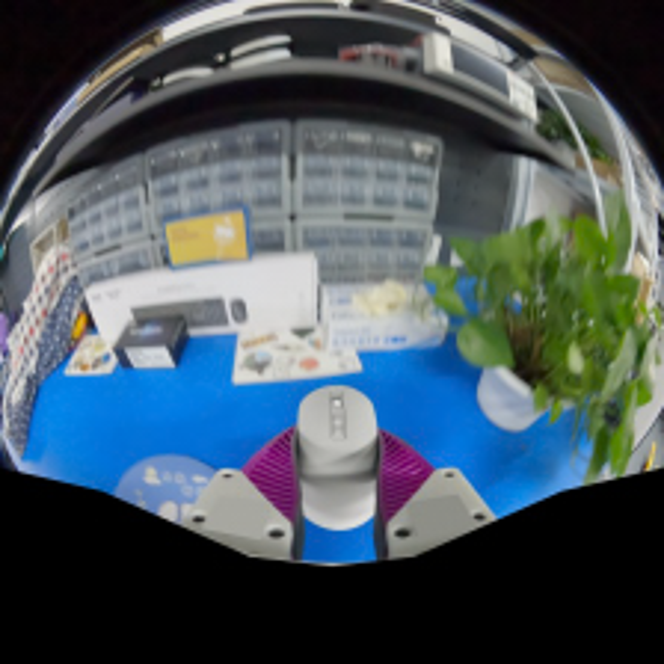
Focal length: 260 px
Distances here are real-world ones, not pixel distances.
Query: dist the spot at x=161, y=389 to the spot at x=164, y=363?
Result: Estimated: 54 mm.
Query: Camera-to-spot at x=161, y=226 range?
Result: Looks like 390 mm.
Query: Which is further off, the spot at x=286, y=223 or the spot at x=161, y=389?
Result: Farther: the spot at x=286, y=223
